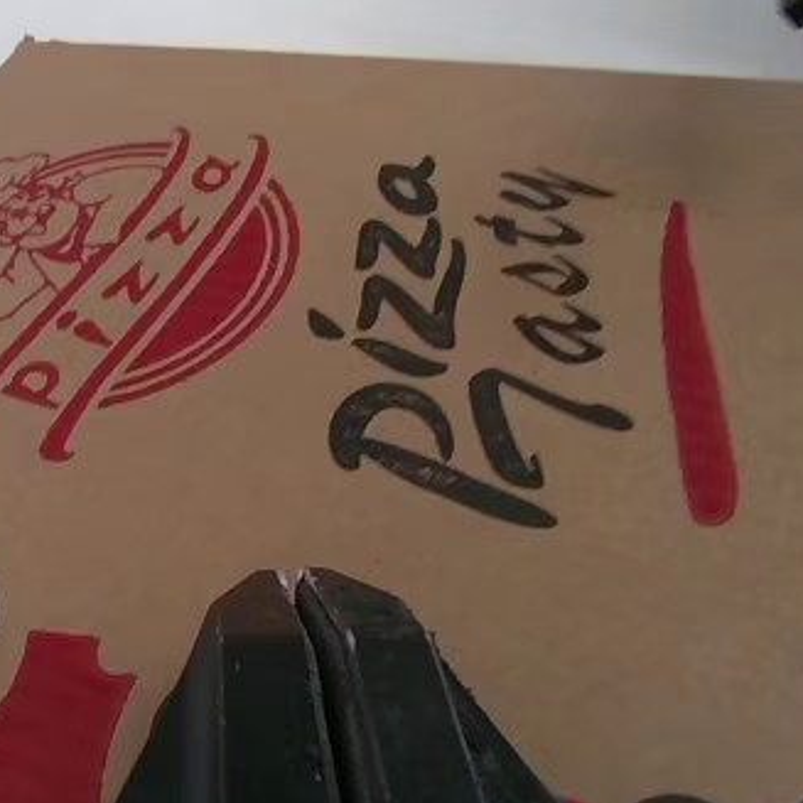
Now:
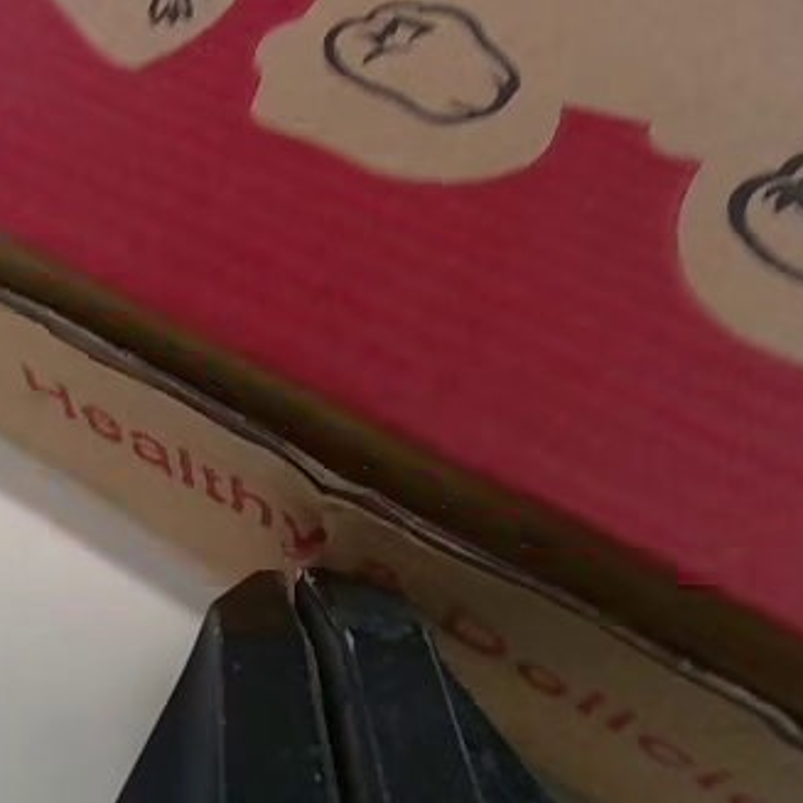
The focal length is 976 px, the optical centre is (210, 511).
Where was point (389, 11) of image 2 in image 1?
out of view
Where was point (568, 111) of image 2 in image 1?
[32, 640]
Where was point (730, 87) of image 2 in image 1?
[175, 575]
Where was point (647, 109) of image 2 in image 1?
[98, 620]
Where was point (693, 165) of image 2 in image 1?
[129, 683]
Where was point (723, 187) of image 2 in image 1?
[150, 705]
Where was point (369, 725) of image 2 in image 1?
on the gripper
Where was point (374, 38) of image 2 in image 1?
out of view
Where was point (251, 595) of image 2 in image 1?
on the gripper
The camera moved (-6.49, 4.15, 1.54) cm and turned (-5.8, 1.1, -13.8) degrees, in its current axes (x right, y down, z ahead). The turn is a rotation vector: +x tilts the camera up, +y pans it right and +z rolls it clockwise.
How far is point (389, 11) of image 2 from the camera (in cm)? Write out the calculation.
In image 1: out of view, so can't triangulate
Depth by eye ≈ 11.6 cm
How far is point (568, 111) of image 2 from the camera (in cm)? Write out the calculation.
In image 1: (32, 640)
Lens distortion: small
Without the rotation = (32, 640) rotated by (5.8, -1.1, 13.8) degrees = (0, 494)
Parallax in x = 0 − 568 = -568 px
Pixels from centre = 0 − 210 = -210 px
Depth = (focal length × move right − pixels from centre × move ahead) / parallax = (976 × (-6.49) − (-210) × 1.54) / (-568) = (-6334.24 − (-323.4)) / (-568) = -6010.84 / (-568) = 10.6 cm
